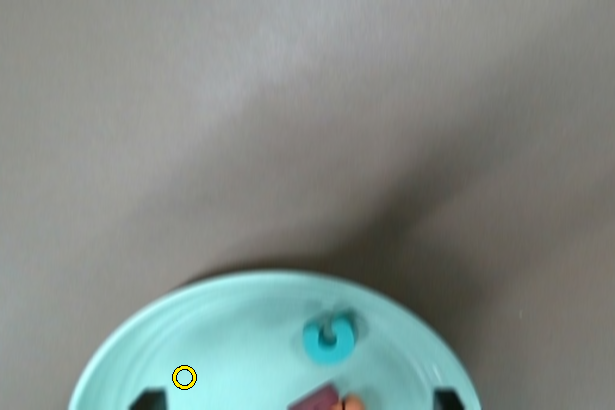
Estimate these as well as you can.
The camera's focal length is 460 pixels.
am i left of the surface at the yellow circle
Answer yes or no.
No
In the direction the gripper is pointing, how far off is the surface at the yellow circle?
Roughly 55mm
